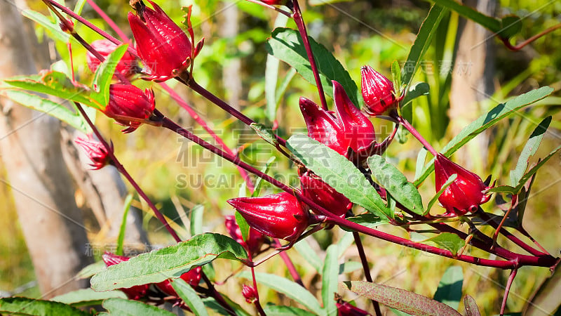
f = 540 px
the red plant stem located at <362, 228> distance from lens (mm) = 283
the roselle fruit pod located at <273, 215> breadth (mm) = 24
the red flower bud located at <340, 126> longest dimension (mm) = 52
the roselle fruit pod located at <273, 215> real-world length (mm) = 45
